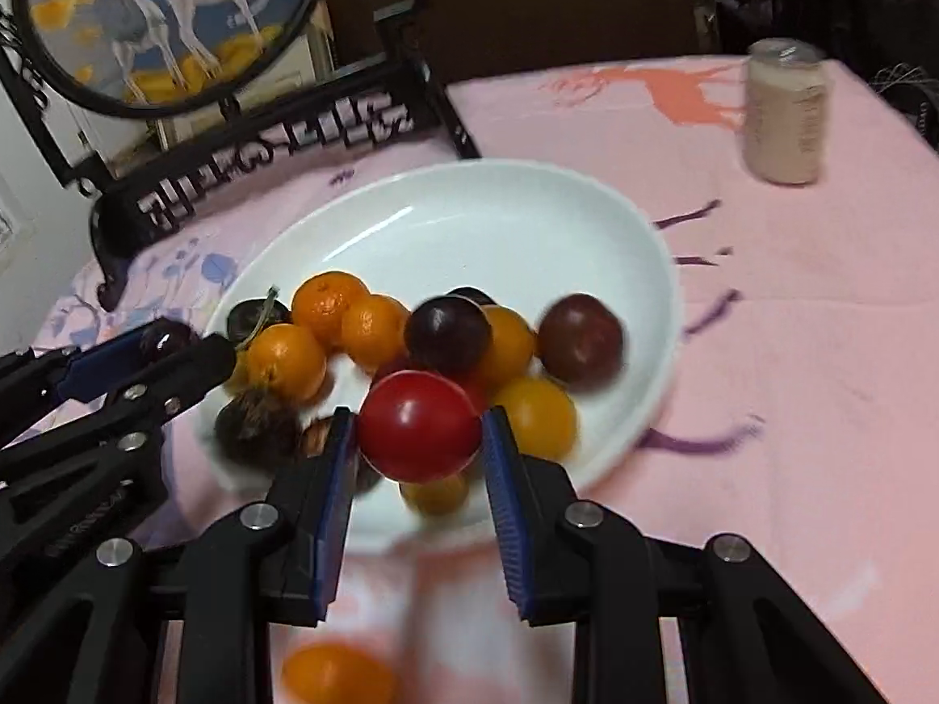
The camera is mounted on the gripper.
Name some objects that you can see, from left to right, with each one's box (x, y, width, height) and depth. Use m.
- white plate: [197, 160, 485, 394], 0.292 m
- orange fruit: [245, 324, 82, 80], 0.230 m
- orange fruit: [291, 271, 77, 80], 0.254 m
- orange fruit: [340, 294, 69, 80], 0.234 m
- yellow fruit: [400, 473, 70, 45], 0.176 m
- dark purple plum: [405, 295, 87, 84], 0.167 m
- orange fruit: [472, 304, 65, 89], 0.190 m
- orange fruit: [494, 377, 84, 85], 0.172 m
- dark purple plum: [538, 294, 87, 95], 0.188 m
- beige can: [743, 39, 87, 147], 0.228 m

